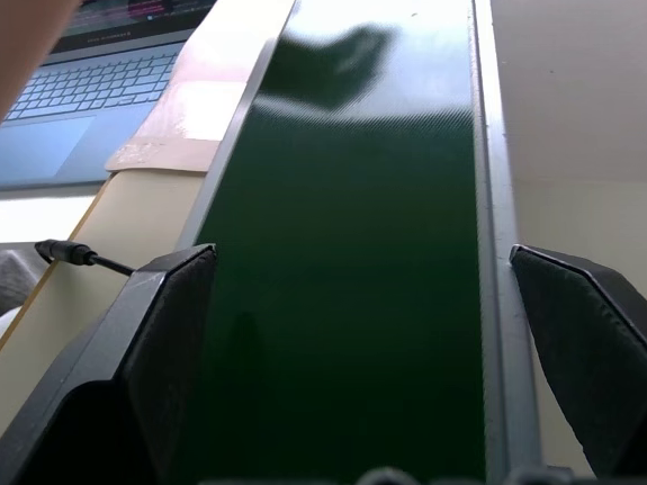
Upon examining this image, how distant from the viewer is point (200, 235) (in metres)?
0.13

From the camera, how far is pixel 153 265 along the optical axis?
0.08 metres

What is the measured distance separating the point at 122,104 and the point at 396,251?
1.175 ft

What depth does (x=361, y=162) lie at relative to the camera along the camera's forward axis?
5.42 inches

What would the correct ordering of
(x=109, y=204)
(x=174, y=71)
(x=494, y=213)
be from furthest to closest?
(x=174, y=71)
(x=109, y=204)
(x=494, y=213)

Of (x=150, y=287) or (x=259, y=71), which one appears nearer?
(x=150, y=287)

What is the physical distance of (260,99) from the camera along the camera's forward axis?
168 mm

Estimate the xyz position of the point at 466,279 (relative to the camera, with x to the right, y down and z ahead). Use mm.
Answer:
(34, 9, 105)

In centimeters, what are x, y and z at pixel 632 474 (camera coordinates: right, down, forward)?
(4.6, 3.4, 6.4)

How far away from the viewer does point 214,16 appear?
0.35m

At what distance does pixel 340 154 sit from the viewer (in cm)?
14.2

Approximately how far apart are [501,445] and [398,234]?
5.5 centimetres

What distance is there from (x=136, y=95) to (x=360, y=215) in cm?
34.3

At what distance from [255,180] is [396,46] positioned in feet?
0.26

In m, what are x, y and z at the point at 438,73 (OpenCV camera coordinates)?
(0.040, -0.059, 0.153)

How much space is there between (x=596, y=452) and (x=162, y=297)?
0.246ft

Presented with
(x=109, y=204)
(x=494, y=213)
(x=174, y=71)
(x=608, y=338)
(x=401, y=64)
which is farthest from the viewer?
(x=174, y=71)

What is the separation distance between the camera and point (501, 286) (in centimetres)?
10.1

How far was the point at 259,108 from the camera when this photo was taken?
6.48 inches

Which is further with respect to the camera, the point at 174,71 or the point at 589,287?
the point at 174,71

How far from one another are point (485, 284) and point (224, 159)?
94mm

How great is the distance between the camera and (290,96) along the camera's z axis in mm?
165

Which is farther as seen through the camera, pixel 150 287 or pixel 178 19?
pixel 178 19
